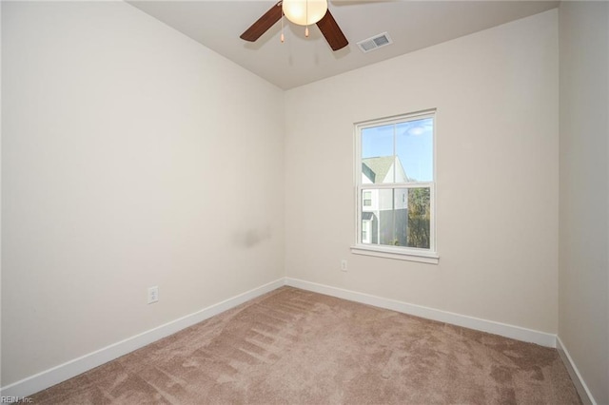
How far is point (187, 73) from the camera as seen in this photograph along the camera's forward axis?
249cm

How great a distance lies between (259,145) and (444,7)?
226 cm

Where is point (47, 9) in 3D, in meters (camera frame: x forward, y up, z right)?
(1.68, 1.26, -1.67)

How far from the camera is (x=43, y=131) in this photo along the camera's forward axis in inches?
65.7

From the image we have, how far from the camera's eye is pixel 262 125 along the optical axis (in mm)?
3338

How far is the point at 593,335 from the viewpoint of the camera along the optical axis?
4.86 feet

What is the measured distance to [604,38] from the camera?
1.41 meters

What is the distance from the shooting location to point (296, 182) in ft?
11.8

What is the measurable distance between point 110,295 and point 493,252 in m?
3.22

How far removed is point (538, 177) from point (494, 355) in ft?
4.88

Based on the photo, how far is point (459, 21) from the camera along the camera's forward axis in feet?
7.43

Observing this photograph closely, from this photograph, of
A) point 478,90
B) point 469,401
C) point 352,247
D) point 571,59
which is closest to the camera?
point 469,401

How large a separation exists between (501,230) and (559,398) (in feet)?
4.01

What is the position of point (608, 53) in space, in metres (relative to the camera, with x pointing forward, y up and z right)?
(1.36, 0.78, 1.59)

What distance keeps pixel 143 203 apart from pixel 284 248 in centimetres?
197

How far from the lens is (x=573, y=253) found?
180 cm

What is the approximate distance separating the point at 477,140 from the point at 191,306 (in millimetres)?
3148

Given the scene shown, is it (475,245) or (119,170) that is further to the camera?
(475,245)

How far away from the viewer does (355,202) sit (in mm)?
3148

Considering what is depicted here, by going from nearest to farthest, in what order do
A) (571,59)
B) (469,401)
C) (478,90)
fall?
(469,401) < (571,59) < (478,90)

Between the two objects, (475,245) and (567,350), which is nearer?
(567,350)

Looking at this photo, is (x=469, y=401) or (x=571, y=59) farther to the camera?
(x=571, y=59)

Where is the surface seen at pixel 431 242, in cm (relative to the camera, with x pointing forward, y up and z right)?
(269, -42, 132)
